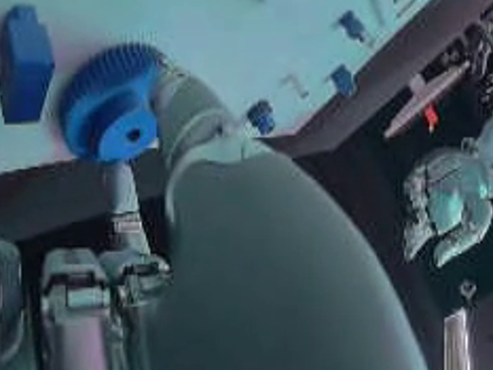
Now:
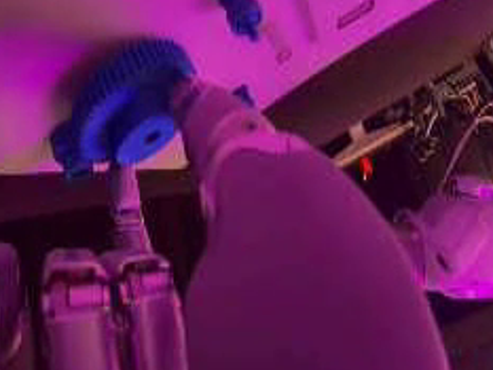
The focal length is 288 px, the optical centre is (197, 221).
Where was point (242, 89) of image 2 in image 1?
[343, 69]
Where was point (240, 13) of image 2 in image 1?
[354, 32]
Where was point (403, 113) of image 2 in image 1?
[457, 55]
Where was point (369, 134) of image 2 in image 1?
[428, 83]
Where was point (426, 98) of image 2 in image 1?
[477, 36]
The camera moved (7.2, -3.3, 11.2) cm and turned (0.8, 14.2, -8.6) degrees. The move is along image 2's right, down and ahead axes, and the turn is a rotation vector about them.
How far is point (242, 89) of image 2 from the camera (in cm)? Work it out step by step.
Match in image 1: (343, 69)
Lens distortion: too large to triangulate
Depth ~ 18.8 cm
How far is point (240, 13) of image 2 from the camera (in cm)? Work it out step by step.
Match in image 1: (354, 32)
Lens distortion: too large to triangulate
Depth ~ 10.2 cm
